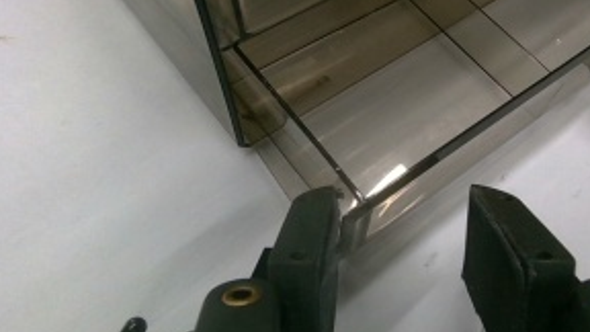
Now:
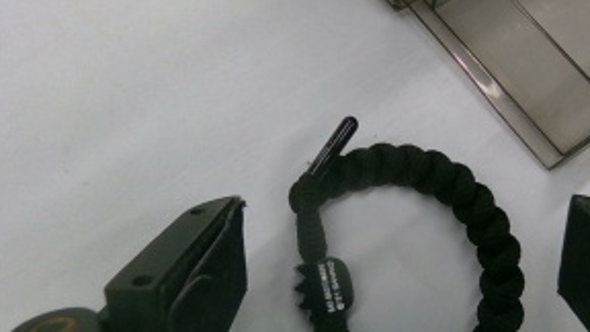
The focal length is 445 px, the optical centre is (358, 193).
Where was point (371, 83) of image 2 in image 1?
[208, 236]
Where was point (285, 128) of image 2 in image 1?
[98, 301]
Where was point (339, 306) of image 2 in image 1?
out of view
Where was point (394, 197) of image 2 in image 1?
out of view
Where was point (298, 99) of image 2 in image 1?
[118, 262]
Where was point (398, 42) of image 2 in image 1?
[245, 183]
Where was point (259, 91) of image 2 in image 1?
[73, 255]
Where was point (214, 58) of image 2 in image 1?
[25, 216]
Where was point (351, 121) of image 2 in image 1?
[135, 321]
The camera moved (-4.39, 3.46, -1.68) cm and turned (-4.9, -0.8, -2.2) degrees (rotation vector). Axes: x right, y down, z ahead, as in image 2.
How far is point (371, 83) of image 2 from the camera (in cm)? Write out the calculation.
Same point in image 1: (208, 236)
Lens distortion: small
Corrected for the turn = (208, 236) rotated by (4.9, 0.8, 2.2) degrees = (215, 192)
Parallax in x = 215 - 371 = -156 px
Pixels from centre = 215 - 358 = -143 px
Depth = (focal length * move right - pixels from centre * move ahead) / parallax = (445 * (-4.39) - (-143) * (-1.68)) / (-156) = (-1953.55 - 240.24) / (-156) = -2193.79 / (-156) = 14.1 cm
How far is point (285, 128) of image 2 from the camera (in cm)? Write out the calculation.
Same point in image 1: (98, 301)
Lens distortion: small
Corrected for the turn = (98, 301) rotated by (4.9, 0.8, 2.2) degrees = (107, 251)
Parallax in x = 107 - 285 = -178 px
Pixels from centre = 107 - 358 = -251 px
Depth = (focal length * move right - pixels from centre * move ahead) / parallax = (445 * (-4.39) - (-251) * (-1.68)) / (-178) = (-1953.55 - 421.68) / (-178) = -2375.23 / (-178) = 13.3 cm
